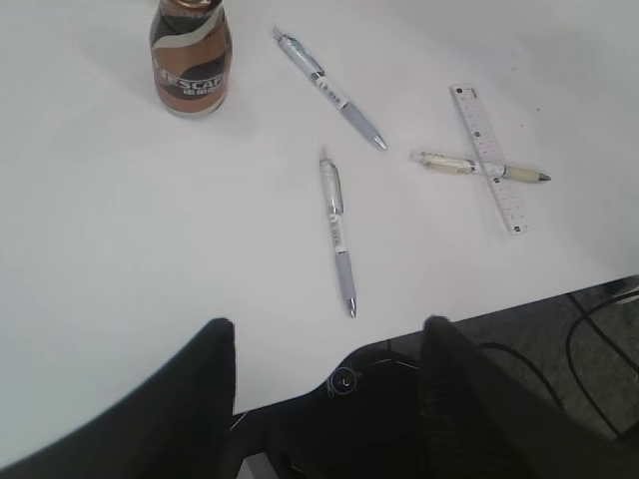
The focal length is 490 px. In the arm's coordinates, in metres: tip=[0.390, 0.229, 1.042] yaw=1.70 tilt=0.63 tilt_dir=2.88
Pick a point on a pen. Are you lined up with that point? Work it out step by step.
Pen: at (292, 47)
Spot straight below the gripper: (229, 334)
Offset right in the image ≈ 0.044 m
Offset up in the image ≈ 0.253 m
Image right, in the arm's axes = (cos(yaw), sin(yaw)) = (cos(1.70), sin(1.70)) = (-0.129, 0.992)
Image up, in the arm's axes = (-sin(yaw), cos(yaw)) = (-0.992, -0.129)
Move = offset right × image right + offset up × image up = 0.044 × (-0.129, 0.992) + 0.253 × (-0.992, -0.129) = (-0.257, 0.011) m
New position = tip + move = (0.390, 0.229) + (-0.257, 0.011) = (0.133, 0.240) m
Distance to move = √((-0.257)² + 0.011²) = 0.257 m
Lined up (within 0.02 m)? 0.257 ≥ 0.02, so no
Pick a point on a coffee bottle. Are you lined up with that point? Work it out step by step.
Coffee bottle: at (190, 40)
Spot straight below the gripper: (229, 334)
Offset right in the image ≈ -0.042 m
Offset up in the image ≈ 0.184 m
Image right, in the arm's axes = (cos(yaw), sin(yaw)) = (cos(1.70), sin(1.70)) = (-0.129, 0.992)
Image up, in the arm's axes = (-sin(yaw), cos(yaw)) = (-0.992, -0.129)
Move = offset right × image right + offset up × image up = -0.042 × (-0.129, 0.992) + 0.184 × (-0.992, -0.129) = (-0.177, -0.065) m
New position = tip + move = (0.390, 0.229) + (-0.177, -0.065) = (0.213, 0.164) m
Distance to move = √((-0.177)² + (-0.065)²) = 0.189 m
Lined up (within 0.02 m)? 0.189 ≥ 0.02, so no
